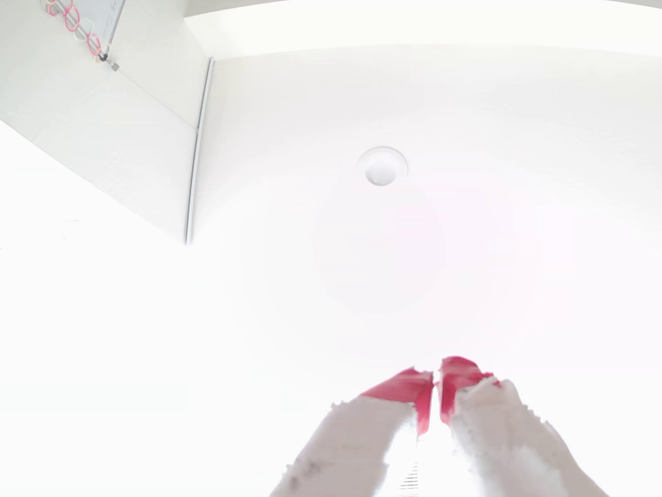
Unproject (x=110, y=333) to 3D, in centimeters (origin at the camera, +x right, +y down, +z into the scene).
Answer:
(-24.4, 9.0, 56.5)

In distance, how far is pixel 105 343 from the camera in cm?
56.4

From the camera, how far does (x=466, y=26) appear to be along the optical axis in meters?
0.52

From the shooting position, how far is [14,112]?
29.9 cm

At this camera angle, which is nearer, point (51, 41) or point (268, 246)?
point (51, 41)

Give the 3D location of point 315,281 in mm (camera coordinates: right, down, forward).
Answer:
(-14, 31, 526)

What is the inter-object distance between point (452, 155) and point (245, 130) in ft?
0.70

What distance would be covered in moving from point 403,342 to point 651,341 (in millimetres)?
235

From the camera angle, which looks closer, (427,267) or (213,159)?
(427,267)

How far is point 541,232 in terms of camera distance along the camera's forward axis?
490 mm

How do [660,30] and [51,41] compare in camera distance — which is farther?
[660,30]

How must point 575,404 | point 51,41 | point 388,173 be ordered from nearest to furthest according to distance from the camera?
point 51,41, point 575,404, point 388,173

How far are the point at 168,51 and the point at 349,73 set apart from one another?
189 millimetres

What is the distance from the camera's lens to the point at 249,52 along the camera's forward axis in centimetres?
58.6

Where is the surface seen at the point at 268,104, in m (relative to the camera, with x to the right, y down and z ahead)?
(-0.068, -0.150, 0.572)

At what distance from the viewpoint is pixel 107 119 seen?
0.41 m

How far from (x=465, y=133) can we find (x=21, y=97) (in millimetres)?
403

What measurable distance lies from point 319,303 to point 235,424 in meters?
0.14

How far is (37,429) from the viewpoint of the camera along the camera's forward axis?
56.9 centimetres

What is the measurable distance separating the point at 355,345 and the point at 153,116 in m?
0.28

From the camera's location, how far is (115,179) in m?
0.43

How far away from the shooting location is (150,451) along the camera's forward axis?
531 millimetres

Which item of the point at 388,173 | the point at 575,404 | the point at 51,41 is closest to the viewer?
the point at 51,41
